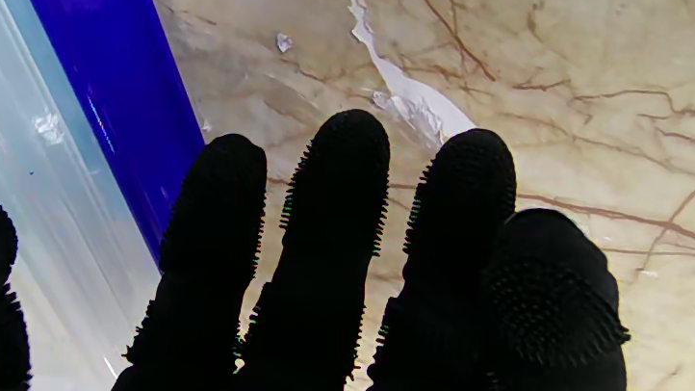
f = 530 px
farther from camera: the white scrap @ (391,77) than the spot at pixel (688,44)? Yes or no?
yes

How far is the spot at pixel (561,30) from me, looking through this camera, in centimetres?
12.4 cm

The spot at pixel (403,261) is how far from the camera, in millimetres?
173 mm

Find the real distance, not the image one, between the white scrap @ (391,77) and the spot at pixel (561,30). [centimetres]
3.8 cm

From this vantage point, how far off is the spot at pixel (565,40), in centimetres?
12.5 cm

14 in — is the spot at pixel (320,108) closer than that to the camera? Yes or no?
yes

